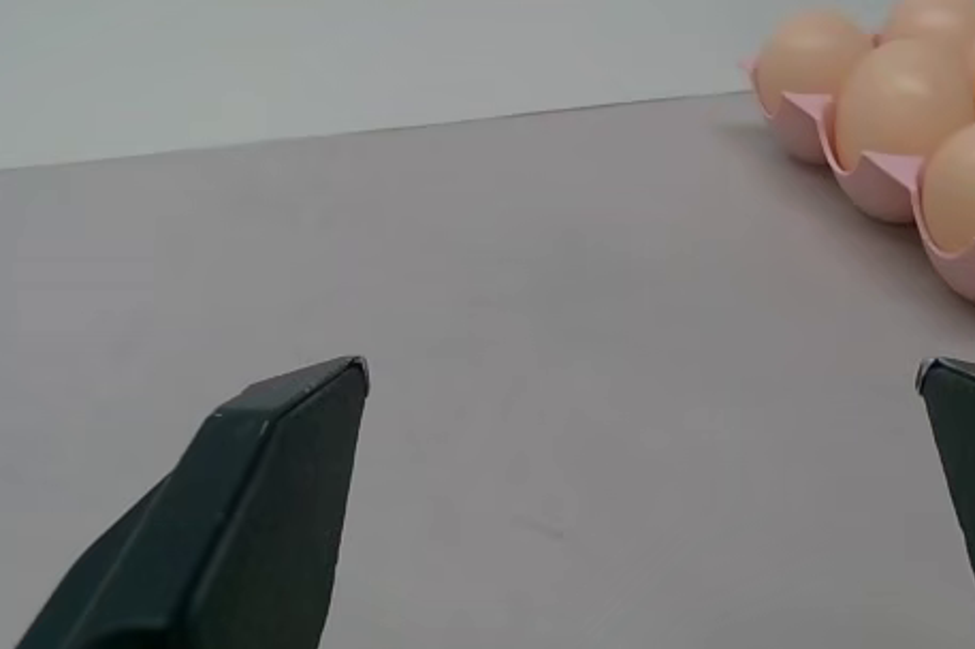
Operator: Not the length, the width: how wide is the smooth oval egg at 907,97 (cm)? Reply in plain English.
Robot: I'd say 4 cm.
